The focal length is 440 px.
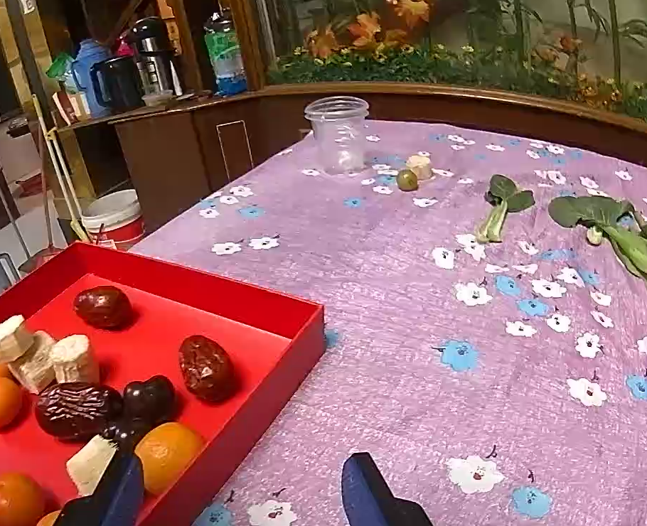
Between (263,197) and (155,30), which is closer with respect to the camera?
(263,197)

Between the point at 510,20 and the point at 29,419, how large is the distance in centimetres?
145.0

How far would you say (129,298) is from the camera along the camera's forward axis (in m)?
0.310

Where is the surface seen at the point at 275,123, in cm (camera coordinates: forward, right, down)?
(150.4, -15.3, -50.3)

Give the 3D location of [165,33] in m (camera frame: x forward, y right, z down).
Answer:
(1.610, -0.610, -1.019)

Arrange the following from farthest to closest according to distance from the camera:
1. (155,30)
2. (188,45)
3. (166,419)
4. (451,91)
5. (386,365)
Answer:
(155,30)
(188,45)
(451,91)
(386,365)
(166,419)

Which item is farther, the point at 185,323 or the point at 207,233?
the point at 207,233

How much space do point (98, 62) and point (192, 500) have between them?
1.806m

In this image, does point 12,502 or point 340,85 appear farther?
point 340,85

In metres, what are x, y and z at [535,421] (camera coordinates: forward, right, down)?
(0.203, 0.117, 0.077)

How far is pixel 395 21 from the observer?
3.974ft

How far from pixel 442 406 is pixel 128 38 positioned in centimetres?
201.4

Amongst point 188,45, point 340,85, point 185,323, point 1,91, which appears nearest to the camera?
point 185,323

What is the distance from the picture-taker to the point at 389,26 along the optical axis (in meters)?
1.230

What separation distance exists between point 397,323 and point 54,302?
27.1cm

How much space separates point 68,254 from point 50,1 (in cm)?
202.5

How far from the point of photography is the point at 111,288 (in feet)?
0.912

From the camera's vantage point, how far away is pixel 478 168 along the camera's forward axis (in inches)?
21.09

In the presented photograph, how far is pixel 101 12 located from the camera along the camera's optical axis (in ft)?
5.752

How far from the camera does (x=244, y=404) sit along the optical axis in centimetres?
18.6

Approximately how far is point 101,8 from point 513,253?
7.470 feet

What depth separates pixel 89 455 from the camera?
159 mm

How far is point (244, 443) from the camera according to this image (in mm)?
192
